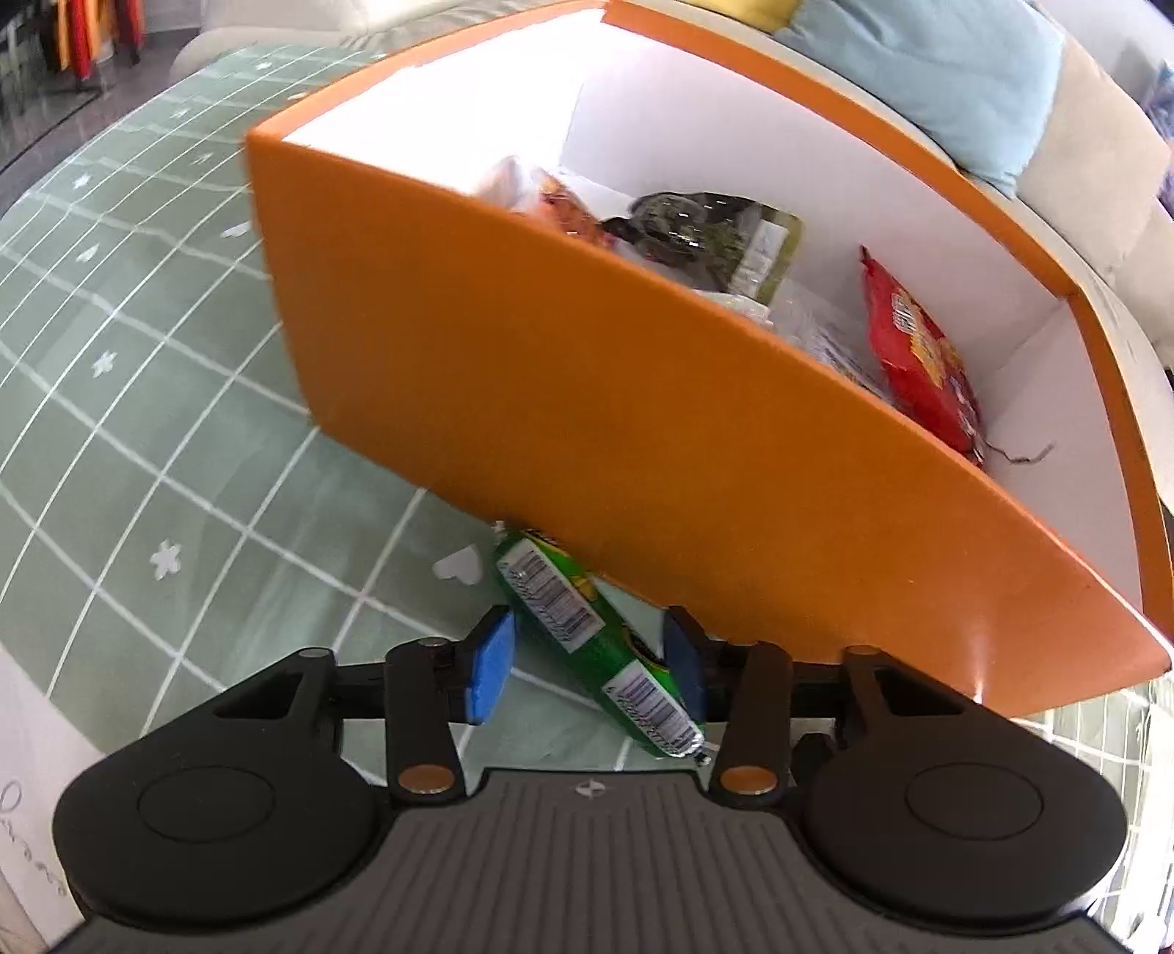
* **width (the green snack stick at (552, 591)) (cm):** 2.1
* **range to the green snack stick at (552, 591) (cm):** 15.9
